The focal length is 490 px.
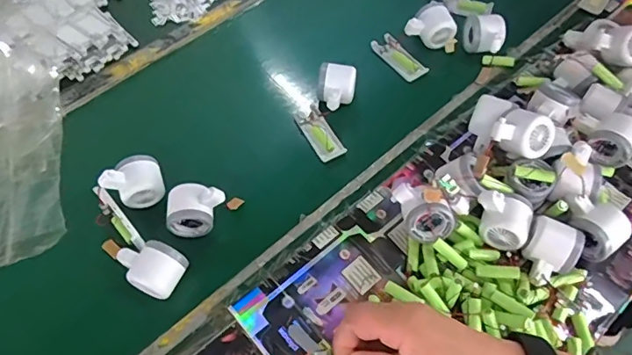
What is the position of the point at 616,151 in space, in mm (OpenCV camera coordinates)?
(397, -34, 647)

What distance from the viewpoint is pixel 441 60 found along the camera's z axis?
31.96 inches

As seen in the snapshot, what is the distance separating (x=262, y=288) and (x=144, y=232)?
190 mm

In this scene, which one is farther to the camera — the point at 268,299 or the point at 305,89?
the point at 305,89

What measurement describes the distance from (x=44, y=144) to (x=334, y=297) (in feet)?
1.55

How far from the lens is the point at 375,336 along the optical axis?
0.33 meters

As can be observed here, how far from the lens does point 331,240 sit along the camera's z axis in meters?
0.64

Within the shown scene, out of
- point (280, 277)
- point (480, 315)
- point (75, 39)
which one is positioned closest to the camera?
point (480, 315)

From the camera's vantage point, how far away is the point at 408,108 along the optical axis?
30.56 inches

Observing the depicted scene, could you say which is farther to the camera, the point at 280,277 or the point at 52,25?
the point at 52,25

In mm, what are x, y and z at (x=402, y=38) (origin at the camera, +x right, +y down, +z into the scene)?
(145, -233, 821)

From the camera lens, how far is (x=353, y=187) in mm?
685

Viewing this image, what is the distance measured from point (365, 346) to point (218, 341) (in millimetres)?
294

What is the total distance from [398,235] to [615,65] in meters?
0.42

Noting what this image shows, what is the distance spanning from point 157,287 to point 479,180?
414 mm

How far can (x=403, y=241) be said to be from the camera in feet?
2.10

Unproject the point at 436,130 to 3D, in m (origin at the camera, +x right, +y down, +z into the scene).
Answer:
(0.179, -0.070, 0.727)

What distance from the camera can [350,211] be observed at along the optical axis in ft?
2.18

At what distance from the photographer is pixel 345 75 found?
745 millimetres

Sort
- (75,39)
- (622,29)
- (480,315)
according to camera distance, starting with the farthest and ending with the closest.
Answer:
1. (75,39)
2. (622,29)
3. (480,315)

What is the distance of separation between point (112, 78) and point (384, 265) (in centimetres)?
53.7

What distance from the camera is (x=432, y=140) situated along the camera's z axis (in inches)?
28.15

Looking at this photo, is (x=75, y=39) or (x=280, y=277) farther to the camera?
(x=75, y=39)
